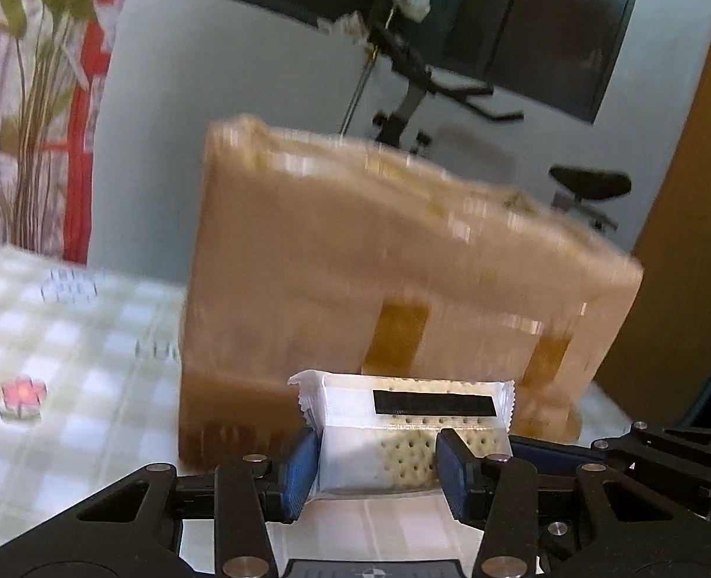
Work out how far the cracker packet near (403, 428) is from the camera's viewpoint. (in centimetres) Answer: Somewhere near 14.4 cm.
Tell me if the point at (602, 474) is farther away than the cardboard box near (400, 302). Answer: Nope.
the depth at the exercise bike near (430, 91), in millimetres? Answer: Looks like 1104 mm.
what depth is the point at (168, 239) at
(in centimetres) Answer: Somewhere near 128.2 cm.
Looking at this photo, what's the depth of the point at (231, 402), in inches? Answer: Estimated at 10.0 in.
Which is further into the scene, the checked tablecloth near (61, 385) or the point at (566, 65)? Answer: It's the point at (566, 65).
